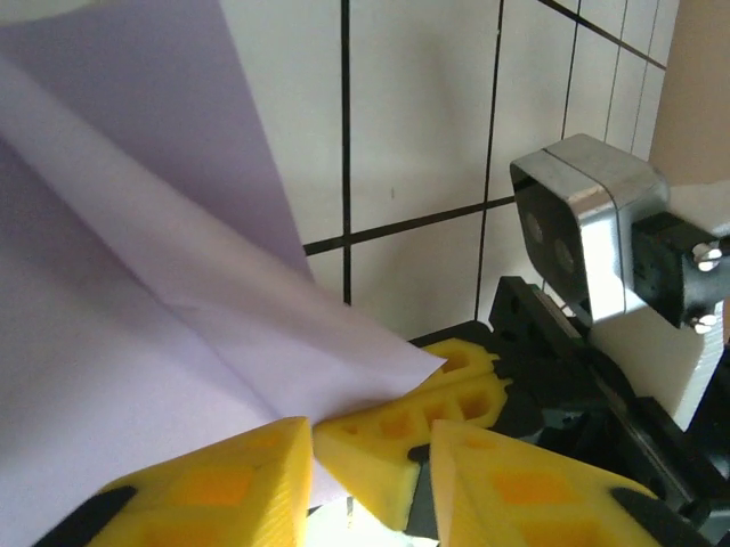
Question: Is the surface at (603,206) more remote from the camera than the surface at (544,413)?
Answer: No

Question: Depth check: is the surface at (156,393) in front of the surface at (39,356) from the camera's point of view?
Answer: No

Question: Depth order question: does the surface at (601,268) come after the surface at (17,283) going away from the camera?
Answer: Yes

Question: Distance of the surface at (470,251) from the lens?
Answer: 22.3 centimeters

